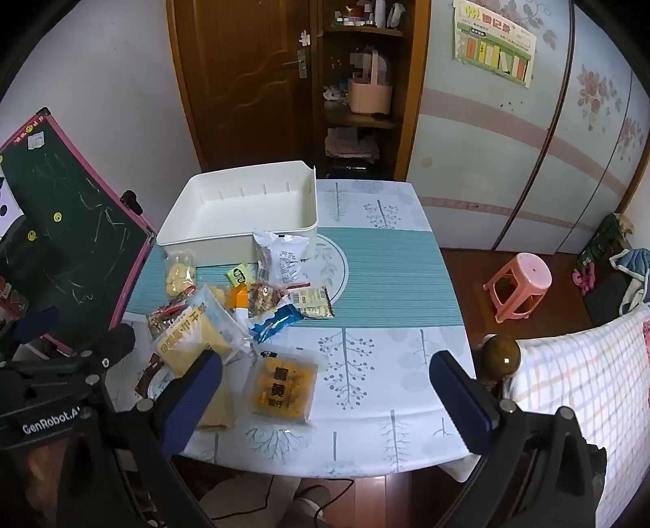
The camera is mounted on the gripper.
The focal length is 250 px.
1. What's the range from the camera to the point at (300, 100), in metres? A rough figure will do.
About 1.19 metres
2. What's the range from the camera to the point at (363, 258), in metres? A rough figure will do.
About 0.46 metres
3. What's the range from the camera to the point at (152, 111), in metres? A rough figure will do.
About 0.83 metres
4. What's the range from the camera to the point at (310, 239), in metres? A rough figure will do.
About 0.40 metres
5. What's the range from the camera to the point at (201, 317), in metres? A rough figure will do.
About 0.33 metres
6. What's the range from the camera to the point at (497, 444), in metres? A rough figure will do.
About 0.05 metres
